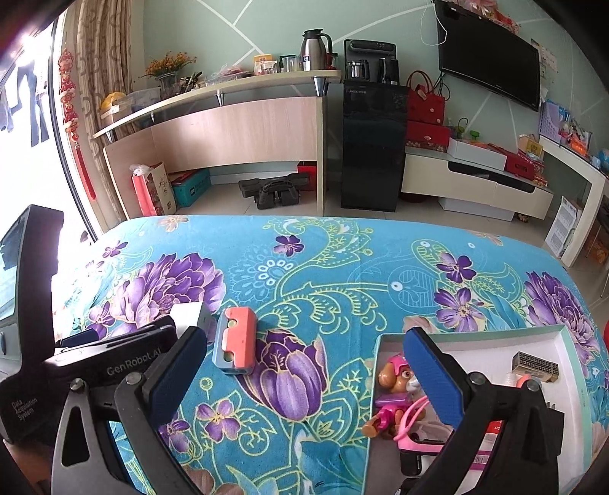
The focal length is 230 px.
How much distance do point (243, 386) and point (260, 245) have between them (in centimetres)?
20.4

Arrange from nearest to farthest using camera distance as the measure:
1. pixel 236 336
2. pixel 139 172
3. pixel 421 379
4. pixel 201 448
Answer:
pixel 421 379
pixel 201 448
pixel 236 336
pixel 139 172

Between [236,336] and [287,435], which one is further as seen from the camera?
[236,336]

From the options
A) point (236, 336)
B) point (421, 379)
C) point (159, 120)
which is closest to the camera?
point (421, 379)

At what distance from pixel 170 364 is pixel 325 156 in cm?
108.8

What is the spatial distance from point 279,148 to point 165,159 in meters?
0.864

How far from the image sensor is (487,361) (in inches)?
6.99

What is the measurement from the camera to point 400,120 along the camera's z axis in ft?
3.002

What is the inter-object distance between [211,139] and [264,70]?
0.577m

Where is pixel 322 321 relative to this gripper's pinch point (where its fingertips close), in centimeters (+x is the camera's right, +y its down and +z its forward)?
(1.9, 2.8, 11.5)

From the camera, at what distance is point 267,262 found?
313 mm

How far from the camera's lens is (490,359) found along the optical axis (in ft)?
0.583

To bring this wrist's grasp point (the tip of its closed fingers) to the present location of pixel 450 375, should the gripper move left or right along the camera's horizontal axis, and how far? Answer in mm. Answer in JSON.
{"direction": "right", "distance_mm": 52}

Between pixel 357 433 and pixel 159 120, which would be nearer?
pixel 357 433

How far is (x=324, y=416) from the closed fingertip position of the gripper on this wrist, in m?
0.104

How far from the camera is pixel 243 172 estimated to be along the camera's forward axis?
1.587 metres

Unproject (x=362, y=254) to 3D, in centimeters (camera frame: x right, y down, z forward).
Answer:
(8.2, -1.0, 31.4)

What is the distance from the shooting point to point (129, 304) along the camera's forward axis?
263mm

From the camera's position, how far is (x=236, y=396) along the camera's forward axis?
18.3 cm

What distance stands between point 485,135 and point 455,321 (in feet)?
5.688

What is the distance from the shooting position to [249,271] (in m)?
0.303

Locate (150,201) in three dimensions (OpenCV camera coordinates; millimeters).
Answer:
(-922, -365, 1149)

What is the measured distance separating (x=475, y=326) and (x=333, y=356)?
178 millimetres

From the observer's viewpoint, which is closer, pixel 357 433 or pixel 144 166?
pixel 357 433

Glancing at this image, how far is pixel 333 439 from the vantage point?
15.0 cm

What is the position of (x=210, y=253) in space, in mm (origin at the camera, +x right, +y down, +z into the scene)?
(-143, -13, 338)

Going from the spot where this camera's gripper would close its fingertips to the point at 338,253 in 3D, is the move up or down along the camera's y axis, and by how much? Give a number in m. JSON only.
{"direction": "up", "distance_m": 0.049}
